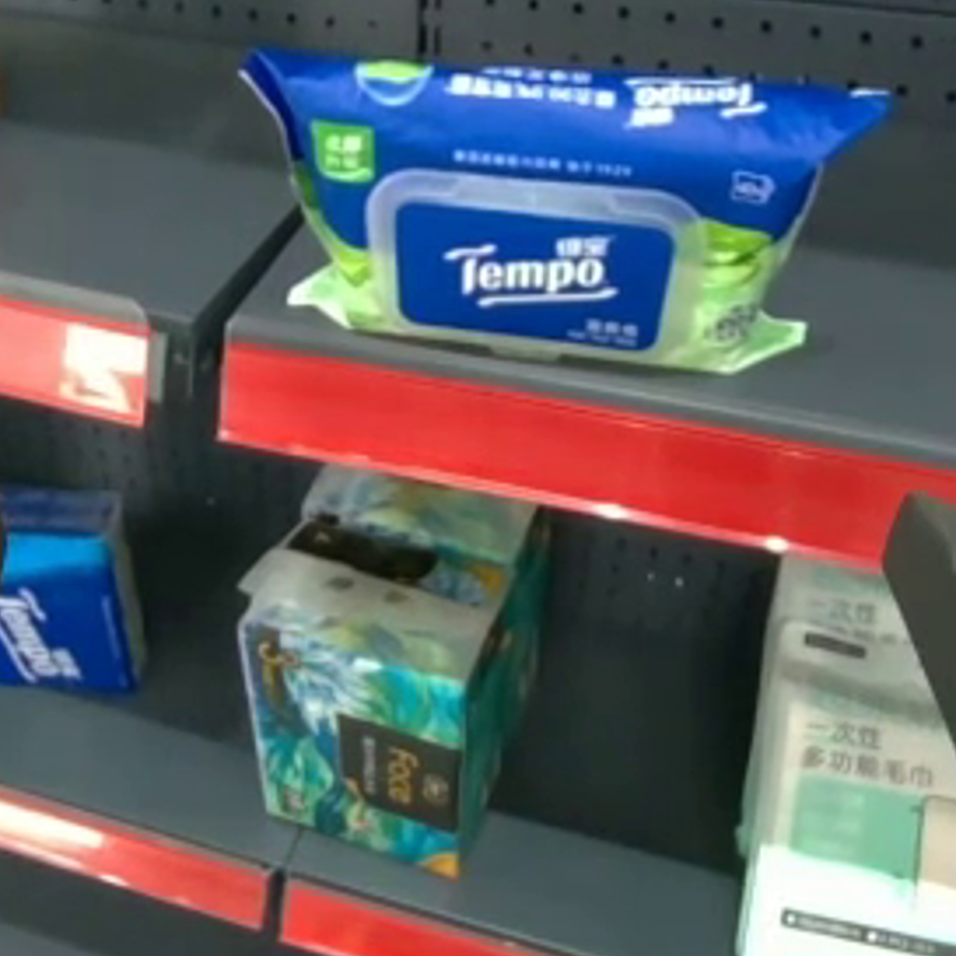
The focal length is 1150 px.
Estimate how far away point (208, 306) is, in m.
0.437
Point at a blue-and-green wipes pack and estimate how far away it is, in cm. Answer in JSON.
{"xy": [562, 229], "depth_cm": 37.1}
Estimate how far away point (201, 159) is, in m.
0.537
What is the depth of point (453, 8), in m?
0.605
